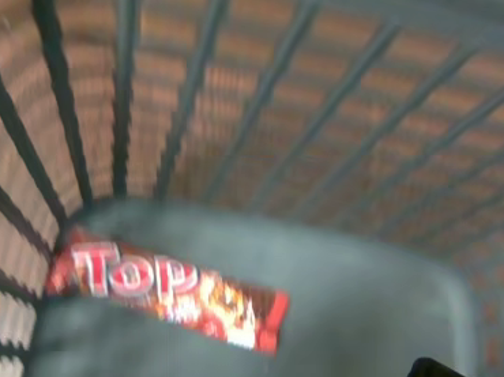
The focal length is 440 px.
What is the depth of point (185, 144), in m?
0.284
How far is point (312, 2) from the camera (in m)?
0.180
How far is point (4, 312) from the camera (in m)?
0.248
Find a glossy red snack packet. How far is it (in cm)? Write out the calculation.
Location: (233, 309)
Opposite edges: (55, 259), (281, 320)
Size in pixels = √((281 - 55)² + (320 - 259)²) = 234 px
Real size ≈ 17.7 cm
Distance = focal length × real size / size in pixels = 440 × 17.7 / 234 = 33.3 cm
